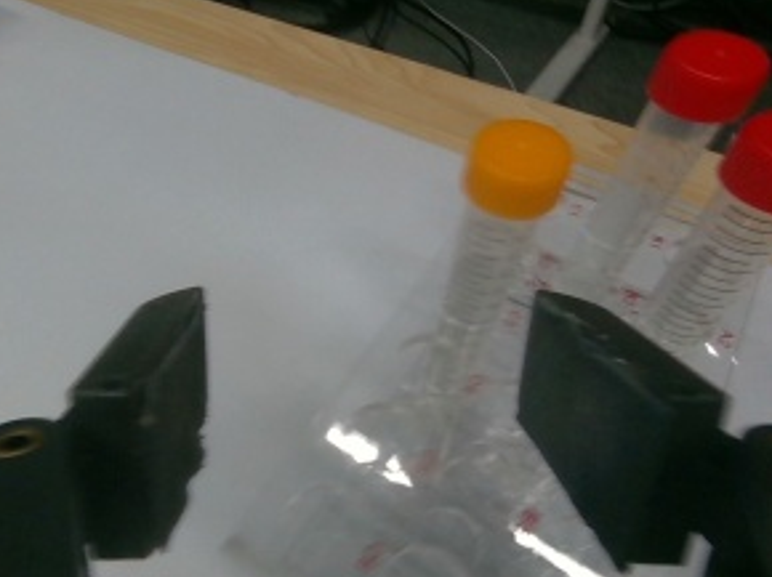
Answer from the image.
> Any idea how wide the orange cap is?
19 mm
